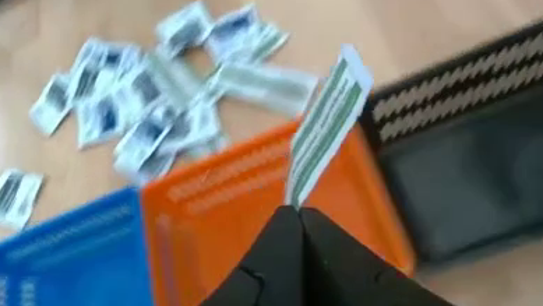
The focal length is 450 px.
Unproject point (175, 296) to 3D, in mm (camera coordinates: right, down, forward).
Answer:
(-62, 92, 286)

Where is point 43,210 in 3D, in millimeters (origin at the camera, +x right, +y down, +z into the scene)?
(-207, 52, 401)

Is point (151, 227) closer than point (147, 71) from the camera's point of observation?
Yes

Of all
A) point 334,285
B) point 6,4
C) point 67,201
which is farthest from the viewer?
point 6,4

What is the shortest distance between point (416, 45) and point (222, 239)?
0.668ft

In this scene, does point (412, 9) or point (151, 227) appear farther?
point (412, 9)

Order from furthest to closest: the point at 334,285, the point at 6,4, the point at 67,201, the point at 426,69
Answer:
the point at 6,4 > the point at 67,201 > the point at 426,69 > the point at 334,285

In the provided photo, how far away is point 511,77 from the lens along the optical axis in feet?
0.957

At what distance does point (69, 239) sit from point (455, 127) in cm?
29.1

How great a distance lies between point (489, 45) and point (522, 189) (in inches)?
3.48

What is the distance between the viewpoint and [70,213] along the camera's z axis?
0.314m

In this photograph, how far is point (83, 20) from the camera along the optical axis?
488 millimetres

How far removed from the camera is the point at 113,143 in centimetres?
40.4

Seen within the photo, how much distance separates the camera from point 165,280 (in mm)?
285

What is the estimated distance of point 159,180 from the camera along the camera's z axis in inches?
11.98

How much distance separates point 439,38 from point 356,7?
0.239 ft

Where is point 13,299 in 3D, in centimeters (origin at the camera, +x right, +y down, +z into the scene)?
(-20.2, 11.4, 34.1)

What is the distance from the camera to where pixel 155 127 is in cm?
38.5

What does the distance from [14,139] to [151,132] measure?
174mm

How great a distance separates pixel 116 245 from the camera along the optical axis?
1.169 feet

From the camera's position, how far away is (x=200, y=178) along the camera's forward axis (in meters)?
0.309

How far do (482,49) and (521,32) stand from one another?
0.022 meters

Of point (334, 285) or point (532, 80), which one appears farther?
point (532, 80)
